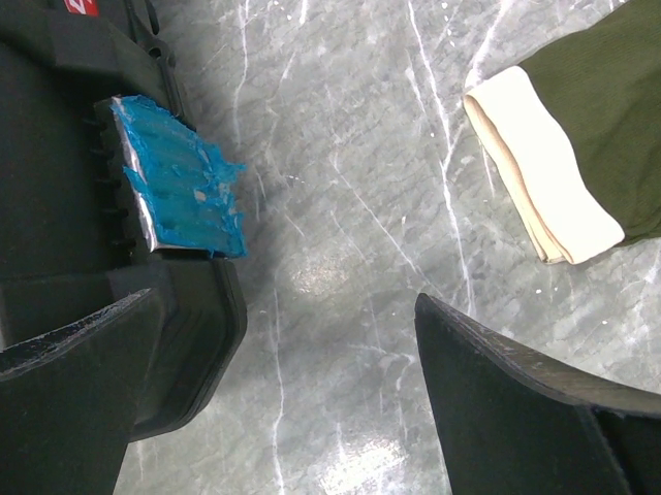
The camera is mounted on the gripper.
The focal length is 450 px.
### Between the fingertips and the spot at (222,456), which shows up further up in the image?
the fingertips

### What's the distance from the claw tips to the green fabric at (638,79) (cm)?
27.8

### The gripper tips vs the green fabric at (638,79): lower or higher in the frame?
lower

